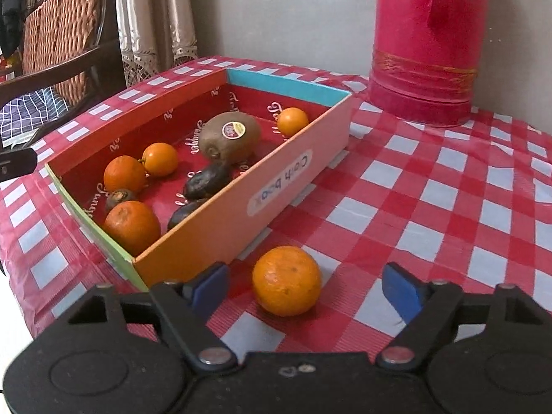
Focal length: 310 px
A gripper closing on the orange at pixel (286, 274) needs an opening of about 3.6 centimetres.
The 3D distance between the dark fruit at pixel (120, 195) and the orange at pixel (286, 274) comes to 14.8 centimetres.
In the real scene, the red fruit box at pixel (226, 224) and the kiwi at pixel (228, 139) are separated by 10.0 centimetres, point to point.
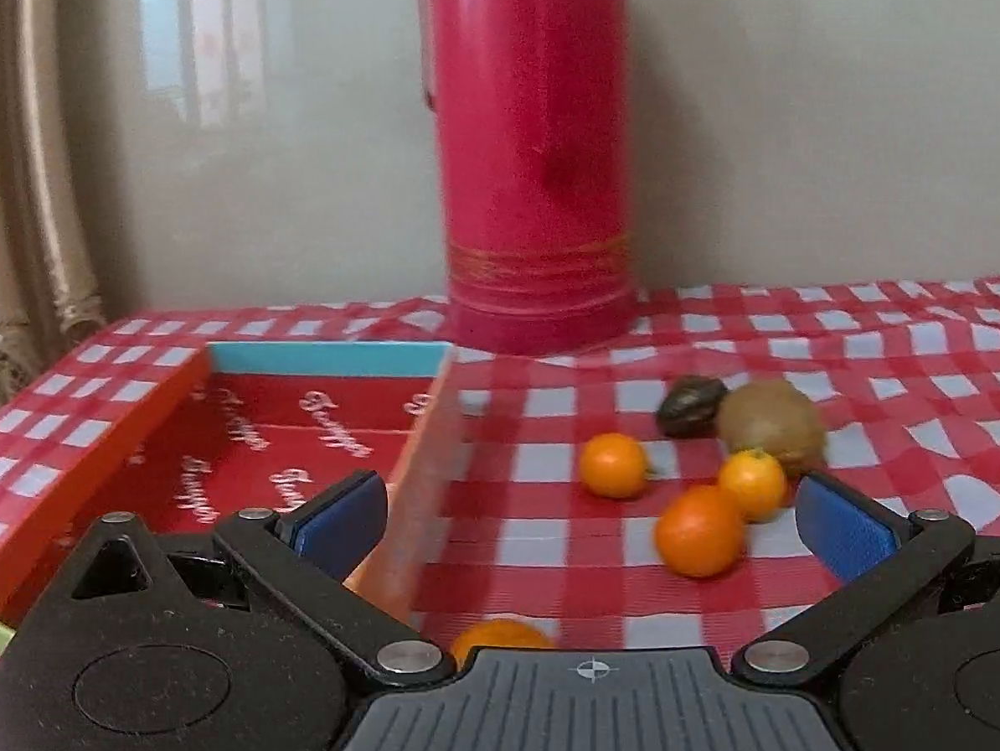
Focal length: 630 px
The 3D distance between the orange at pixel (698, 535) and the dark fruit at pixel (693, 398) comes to 11.0 centimetres.
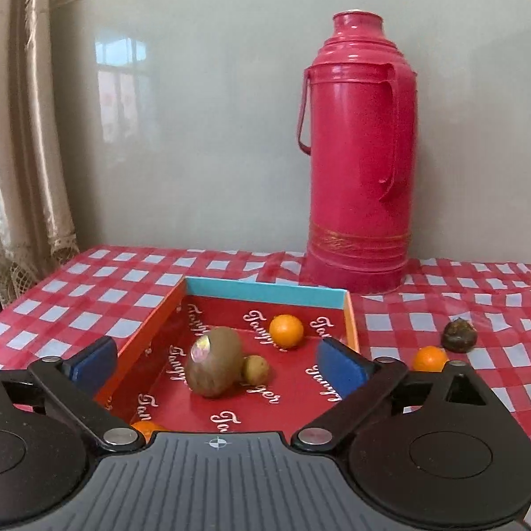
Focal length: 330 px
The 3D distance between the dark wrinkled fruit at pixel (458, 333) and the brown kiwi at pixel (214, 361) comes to 24.7 centimetres.
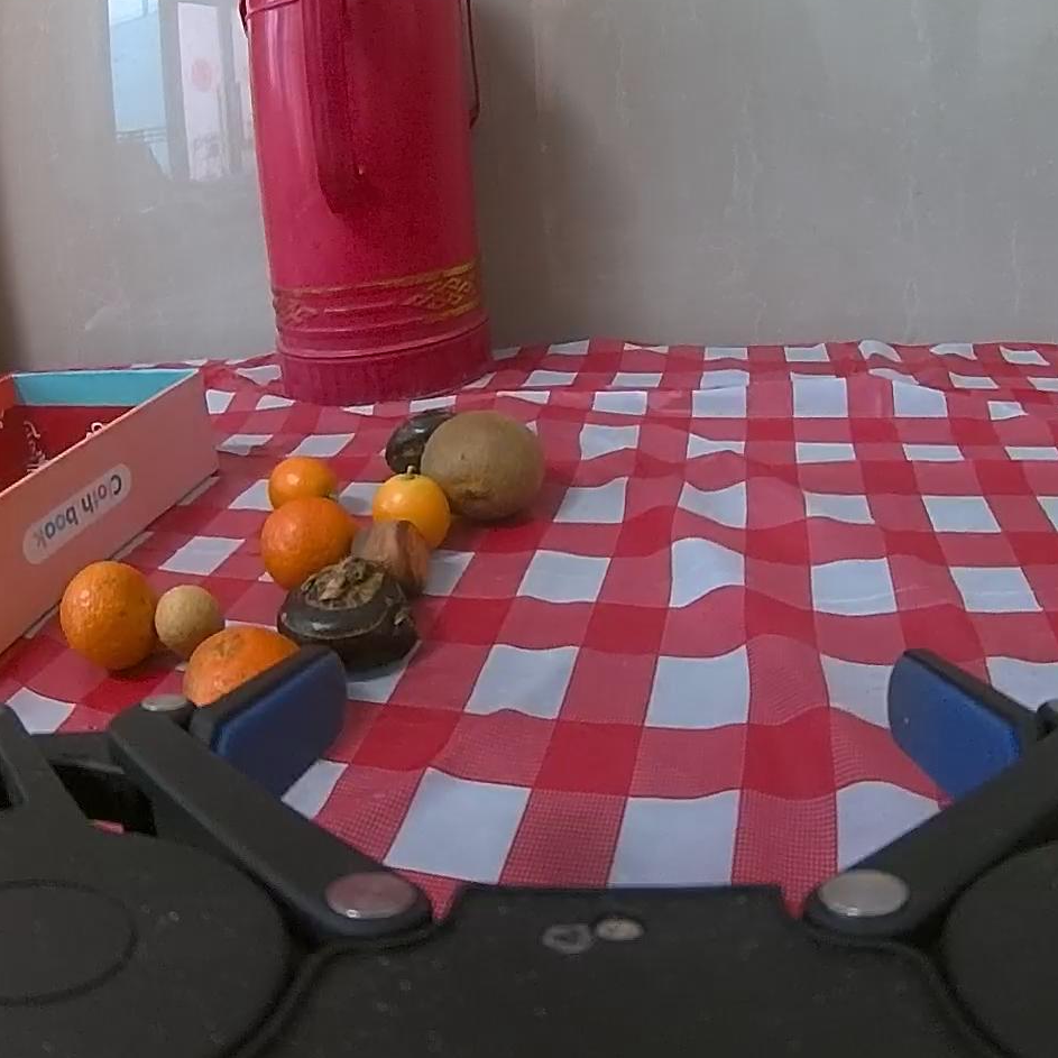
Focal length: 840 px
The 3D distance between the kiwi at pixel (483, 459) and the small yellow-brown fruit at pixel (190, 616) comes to 13.7 centimetres.
